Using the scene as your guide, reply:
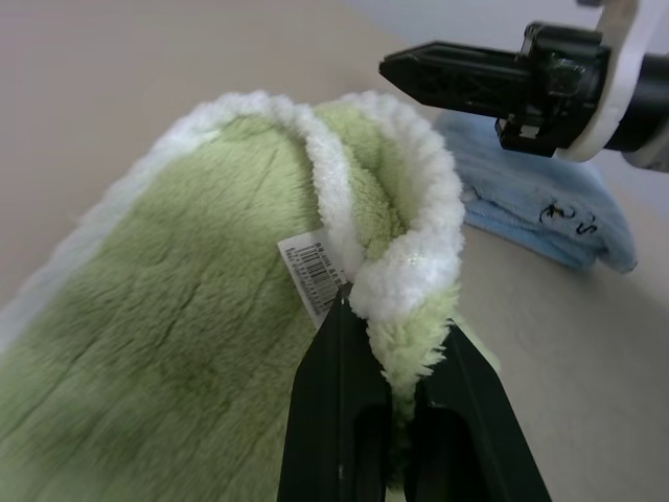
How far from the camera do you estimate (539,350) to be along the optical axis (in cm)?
24.7

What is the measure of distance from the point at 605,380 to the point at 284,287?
0.782 ft

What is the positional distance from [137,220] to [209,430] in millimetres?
58

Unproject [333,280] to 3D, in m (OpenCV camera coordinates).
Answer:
(0.000, 0.007, 0.103)

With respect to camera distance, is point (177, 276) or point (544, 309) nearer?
point (177, 276)

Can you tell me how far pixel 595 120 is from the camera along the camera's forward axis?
18.8cm

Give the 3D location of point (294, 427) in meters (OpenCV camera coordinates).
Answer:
(-0.006, 0.025, 0.059)

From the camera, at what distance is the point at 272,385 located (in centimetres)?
9.8

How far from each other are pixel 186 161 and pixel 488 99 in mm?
153

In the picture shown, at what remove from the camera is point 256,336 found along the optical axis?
0.337ft

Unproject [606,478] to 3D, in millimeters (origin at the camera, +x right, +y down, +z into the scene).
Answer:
(135, 112, 202)

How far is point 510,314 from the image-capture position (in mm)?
259

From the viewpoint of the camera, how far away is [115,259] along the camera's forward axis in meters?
0.10

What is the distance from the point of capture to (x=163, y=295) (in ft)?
0.34

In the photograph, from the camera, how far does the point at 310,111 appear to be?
123 mm

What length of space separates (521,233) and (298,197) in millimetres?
221

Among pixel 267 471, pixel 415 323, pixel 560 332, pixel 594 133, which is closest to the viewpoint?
pixel 415 323

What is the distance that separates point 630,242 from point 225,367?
295 millimetres

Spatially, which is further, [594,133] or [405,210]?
[594,133]

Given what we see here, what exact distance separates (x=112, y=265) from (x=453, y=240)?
0.08m

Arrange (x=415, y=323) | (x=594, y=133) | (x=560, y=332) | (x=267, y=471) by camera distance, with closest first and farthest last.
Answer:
(x=415, y=323), (x=267, y=471), (x=594, y=133), (x=560, y=332)

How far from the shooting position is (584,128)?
193 millimetres

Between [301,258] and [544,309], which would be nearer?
[301,258]
